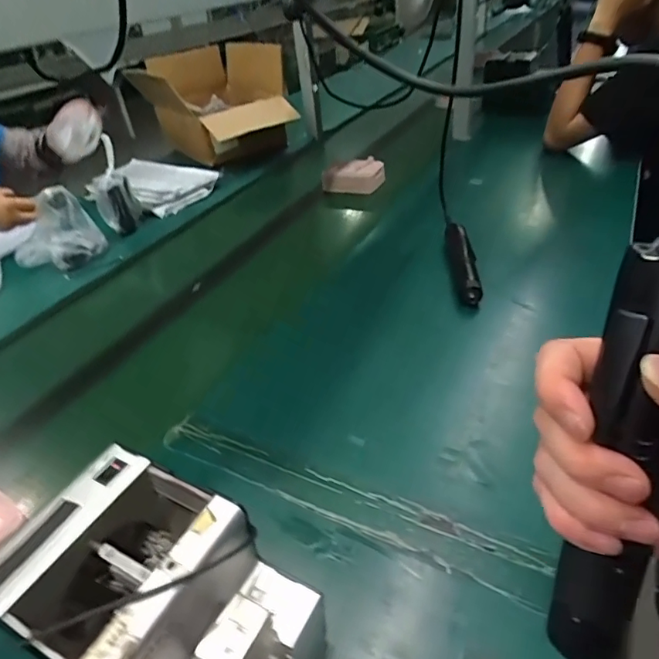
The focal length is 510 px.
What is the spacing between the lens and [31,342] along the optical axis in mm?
754

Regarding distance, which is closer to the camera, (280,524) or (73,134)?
(280,524)

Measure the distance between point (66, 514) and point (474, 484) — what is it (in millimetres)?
361

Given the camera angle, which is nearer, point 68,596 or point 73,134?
point 68,596

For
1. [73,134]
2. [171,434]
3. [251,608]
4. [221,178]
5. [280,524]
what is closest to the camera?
[251,608]

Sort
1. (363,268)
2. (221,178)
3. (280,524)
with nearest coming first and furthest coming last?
(280,524) < (363,268) < (221,178)

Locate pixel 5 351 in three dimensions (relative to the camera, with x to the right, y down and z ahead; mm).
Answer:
(-467, 31, 733)

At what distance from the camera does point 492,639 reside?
1.302 ft

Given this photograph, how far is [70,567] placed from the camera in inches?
13.91

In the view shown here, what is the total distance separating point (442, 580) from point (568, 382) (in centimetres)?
29.4

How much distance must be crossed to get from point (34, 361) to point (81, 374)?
6.8 cm

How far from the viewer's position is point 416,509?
1.601 feet

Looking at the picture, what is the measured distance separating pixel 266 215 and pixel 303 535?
0.803 meters

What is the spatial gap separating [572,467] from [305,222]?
859mm

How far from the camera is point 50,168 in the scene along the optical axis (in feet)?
4.391

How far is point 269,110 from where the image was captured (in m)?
1.243

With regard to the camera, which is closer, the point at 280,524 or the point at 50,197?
the point at 280,524

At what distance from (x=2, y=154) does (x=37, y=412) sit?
2.752 feet

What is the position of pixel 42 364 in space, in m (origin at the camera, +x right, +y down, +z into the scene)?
(-0.431, 0.052, 0.766)

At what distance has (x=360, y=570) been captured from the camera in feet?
1.469

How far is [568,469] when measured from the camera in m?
0.212

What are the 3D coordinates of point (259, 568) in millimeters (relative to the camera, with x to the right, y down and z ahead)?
(-51, 174, 370)

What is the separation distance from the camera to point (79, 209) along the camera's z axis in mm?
1020
